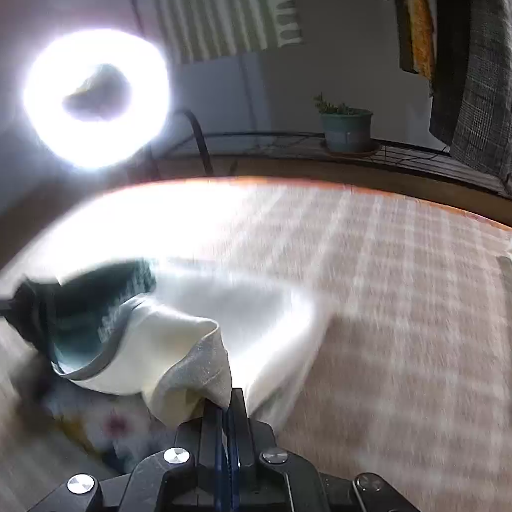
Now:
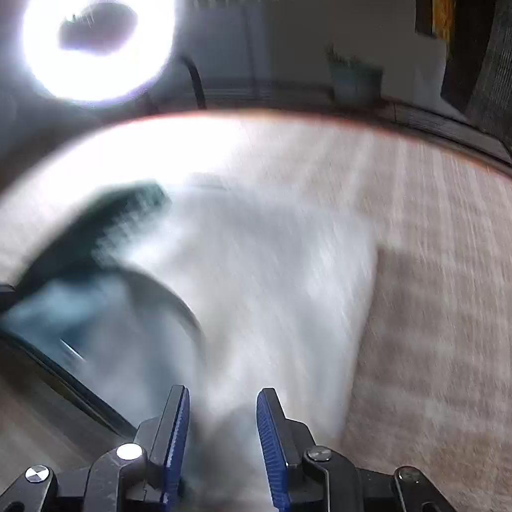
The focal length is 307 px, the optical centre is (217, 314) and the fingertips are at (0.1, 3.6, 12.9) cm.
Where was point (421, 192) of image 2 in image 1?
[387, 253]
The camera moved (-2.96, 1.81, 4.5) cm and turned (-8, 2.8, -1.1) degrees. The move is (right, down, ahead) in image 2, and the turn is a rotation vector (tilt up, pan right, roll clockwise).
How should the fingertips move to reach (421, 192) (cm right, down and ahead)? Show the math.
In image 1: (387, 253)
Lens distortion: too large to triangulate
Depth: about 21.8 cm
Right of the camera: about 18.6 cm
Down from the camera: about -11.2 cm
Offset = (right, down, depth) - fingertips = (18.6, -11.2, 21.8) - (0.1, 3.6, 12.9) = (18.5, -14.8, 8.9) cm
Between the fingers? no
